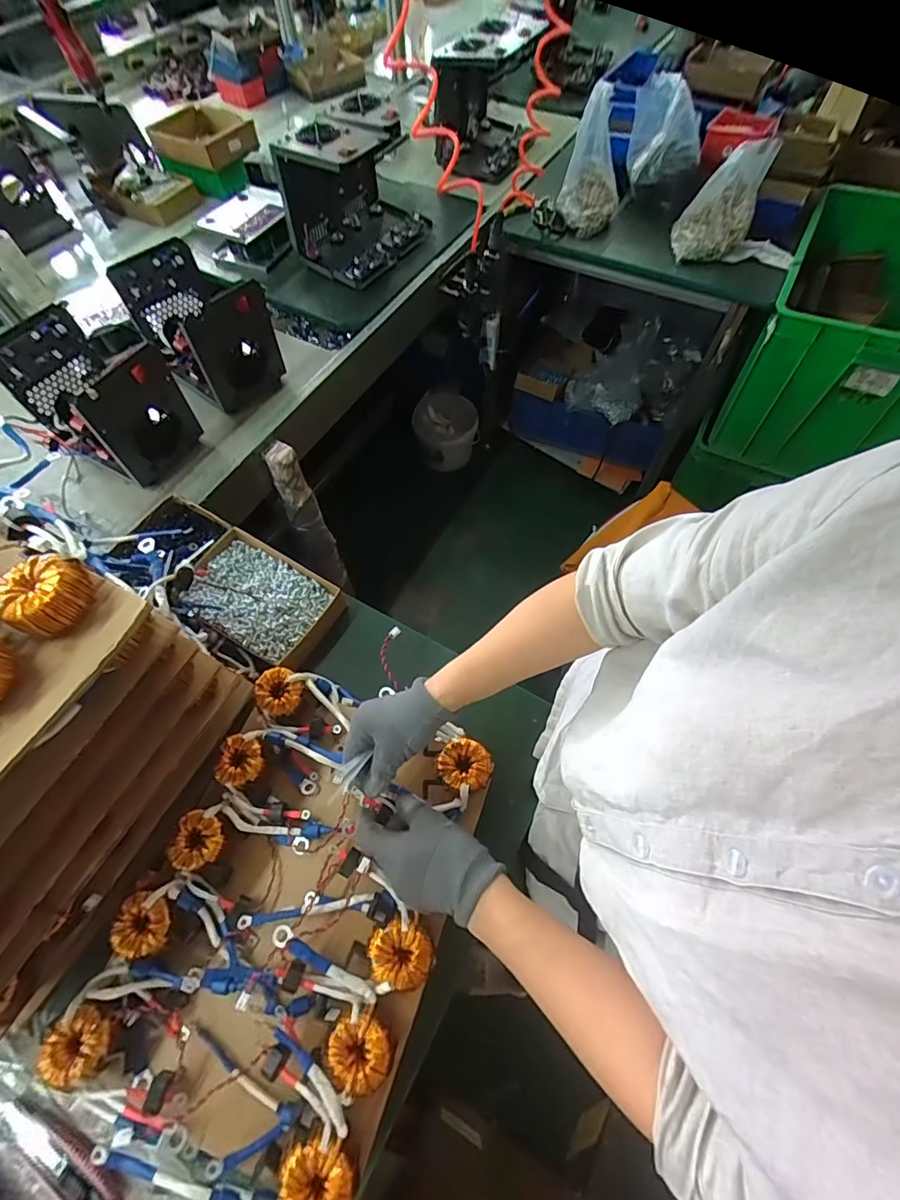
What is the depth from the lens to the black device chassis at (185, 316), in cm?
85.0
